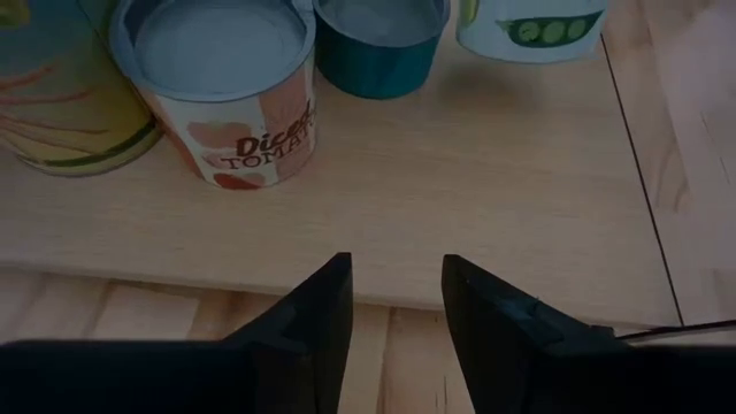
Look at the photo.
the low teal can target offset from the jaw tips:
Left: 0.01 meters; up: 0.07 meters; forward: 0.10 meters
